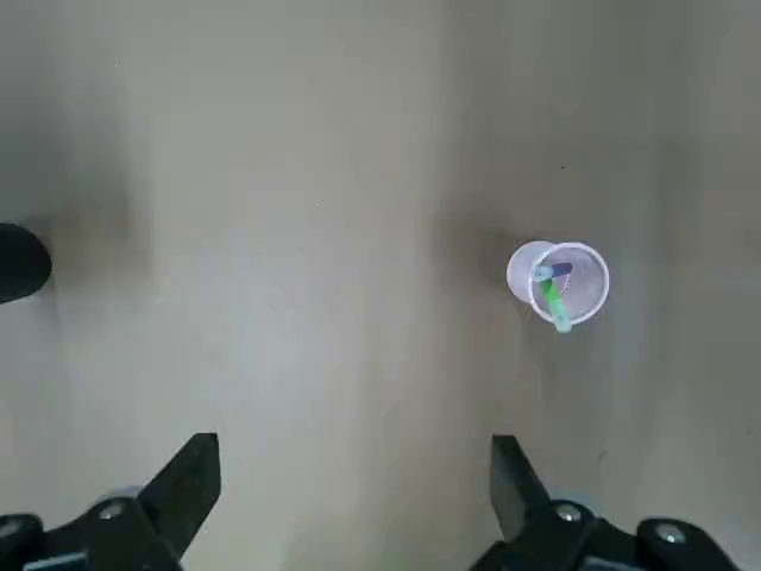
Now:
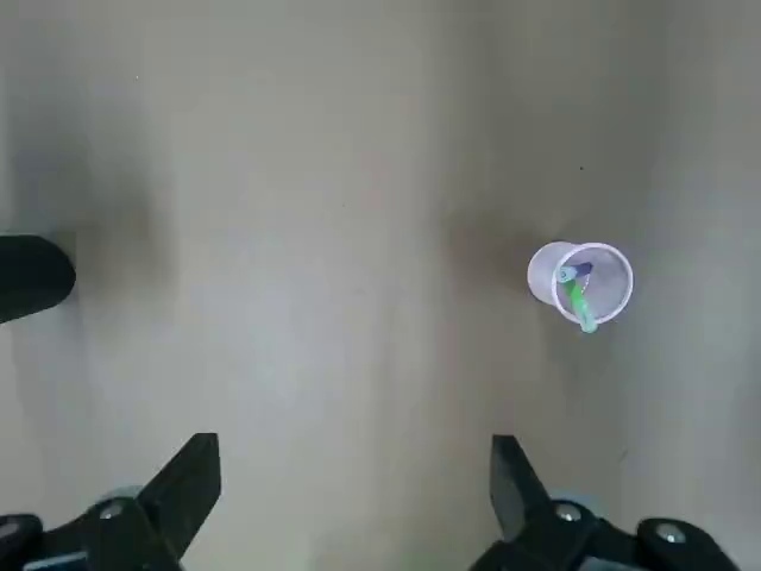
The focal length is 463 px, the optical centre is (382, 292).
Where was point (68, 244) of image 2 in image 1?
[44, 233]
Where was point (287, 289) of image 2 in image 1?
[265, 284]
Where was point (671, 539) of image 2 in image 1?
on the gripper
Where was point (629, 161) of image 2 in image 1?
[610, 162]
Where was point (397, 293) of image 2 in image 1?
[376, 290]
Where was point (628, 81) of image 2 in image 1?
[609, 82]
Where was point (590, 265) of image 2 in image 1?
[570, 266]
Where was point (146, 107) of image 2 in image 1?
[126, 98]
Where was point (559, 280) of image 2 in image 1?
[534, 279]
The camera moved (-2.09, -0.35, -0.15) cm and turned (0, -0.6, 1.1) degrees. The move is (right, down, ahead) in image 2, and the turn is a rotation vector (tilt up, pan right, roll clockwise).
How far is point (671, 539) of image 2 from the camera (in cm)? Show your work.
In image 1: it moves with the camera, so can't triangulate
Estimated depth: about 8.7 cm
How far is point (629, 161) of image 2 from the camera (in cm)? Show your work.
In image 1: (610, 162)
Lens distortion: small
Corrected for the turn = (610, 162) rotated by (0, 0.6, -1.1) degrees = (613, 157)
Shift in x = 613 - 629 = -16 px
Pixels from centre = 613 - 382 = 231 px
Depth = (focal length * move right - pixels from centre * move ahead) / shift = (463 * (-2.09) - 231 * (-0.15)) / (-16) = (-967.67 - (-34.65)) / (-16) = -933.02 / (-16) = 58.3 cm
